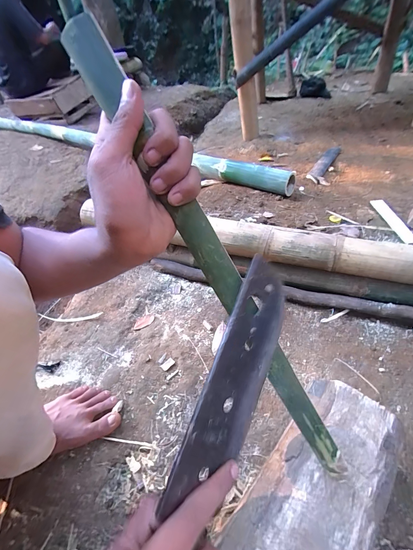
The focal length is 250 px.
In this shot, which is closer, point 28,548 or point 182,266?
point 28,548

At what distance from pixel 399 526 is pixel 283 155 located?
1.133 meters

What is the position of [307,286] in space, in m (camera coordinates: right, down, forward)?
(0.251, 0.029, 0.620)

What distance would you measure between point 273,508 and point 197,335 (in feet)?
1.161

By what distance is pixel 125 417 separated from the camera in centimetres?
47.3

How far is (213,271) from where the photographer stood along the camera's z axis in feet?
0.762

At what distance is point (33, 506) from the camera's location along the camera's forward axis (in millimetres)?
390

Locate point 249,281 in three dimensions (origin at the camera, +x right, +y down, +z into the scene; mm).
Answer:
(38, 6, 218)

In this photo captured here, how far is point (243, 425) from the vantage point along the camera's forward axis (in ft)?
0.717

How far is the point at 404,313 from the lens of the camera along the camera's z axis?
52.3cm

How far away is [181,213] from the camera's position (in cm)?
22.2

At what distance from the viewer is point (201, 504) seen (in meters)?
0.179

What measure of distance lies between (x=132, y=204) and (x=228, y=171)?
71.0cm

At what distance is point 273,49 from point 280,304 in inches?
46.87

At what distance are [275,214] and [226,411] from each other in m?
0.557

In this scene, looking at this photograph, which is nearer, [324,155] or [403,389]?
[403,389]

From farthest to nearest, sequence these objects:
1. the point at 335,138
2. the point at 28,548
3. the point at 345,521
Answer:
the point at 335,138
the point at 28,548
the point at 345,521

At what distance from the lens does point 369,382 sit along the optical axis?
46.5 centimetres

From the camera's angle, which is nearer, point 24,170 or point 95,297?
point 95,297

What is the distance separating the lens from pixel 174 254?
0.731m

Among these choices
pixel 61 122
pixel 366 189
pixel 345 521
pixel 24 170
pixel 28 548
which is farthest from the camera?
pixel 61 122

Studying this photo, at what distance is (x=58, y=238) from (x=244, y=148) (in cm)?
110.6

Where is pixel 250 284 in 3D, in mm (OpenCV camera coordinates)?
(39, 9, 219)
